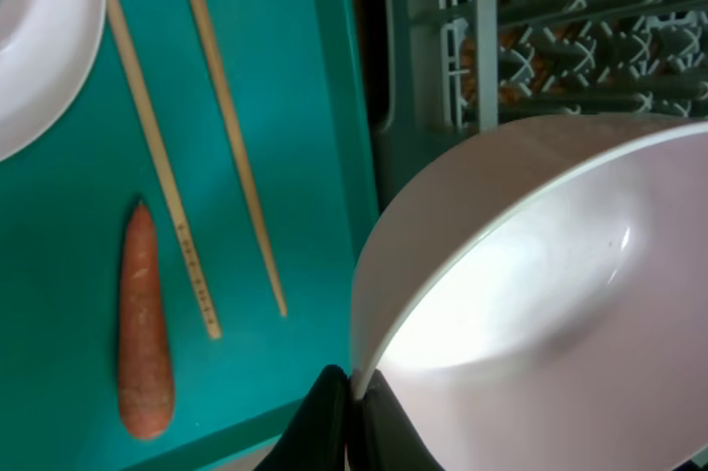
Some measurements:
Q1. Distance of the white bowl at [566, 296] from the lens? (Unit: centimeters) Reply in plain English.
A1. The range from the camera to the white bowl at [566, 296] is 14.2 centimeters.

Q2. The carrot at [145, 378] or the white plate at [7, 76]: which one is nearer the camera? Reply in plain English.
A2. Between the carrot at [145, 378] and the white plate at [7, 76], the one closer to the camera is the white plate.

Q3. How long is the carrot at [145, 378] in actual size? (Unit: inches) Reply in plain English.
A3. The actual length of the carrot at [145, 378] is close to 5.0 inches.

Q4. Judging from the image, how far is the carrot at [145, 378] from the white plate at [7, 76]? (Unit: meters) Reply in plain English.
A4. The 3D distance between the carrot at [145, 378] and the white plate at [7, 76] comes to 0.158 meters.

